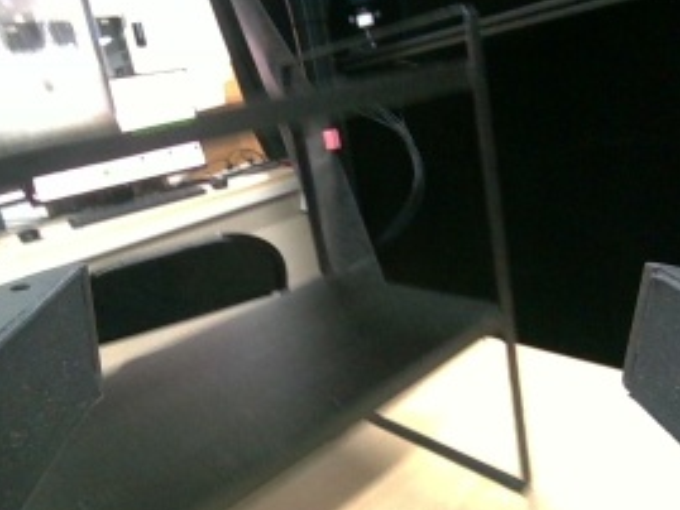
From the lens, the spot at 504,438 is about 53.3 cm away.
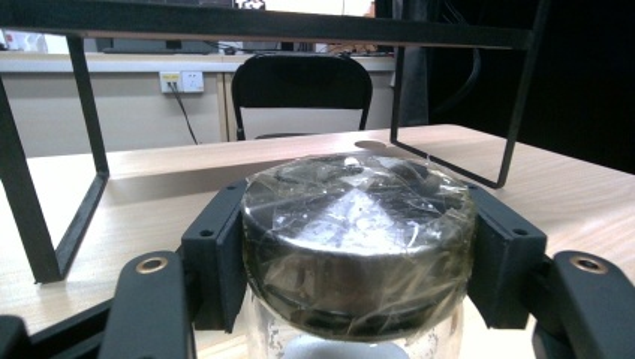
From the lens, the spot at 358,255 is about 6.1 cm away.
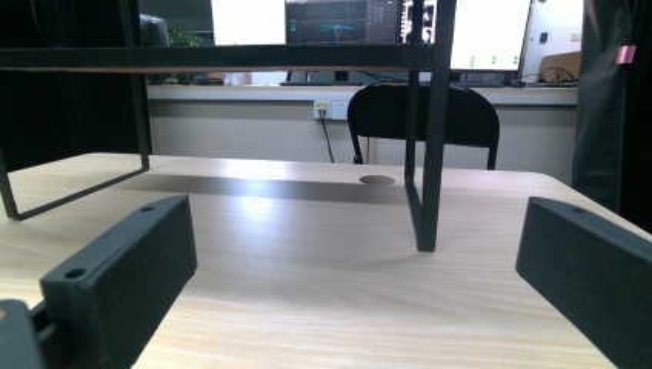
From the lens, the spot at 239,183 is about 52.3 cm away.
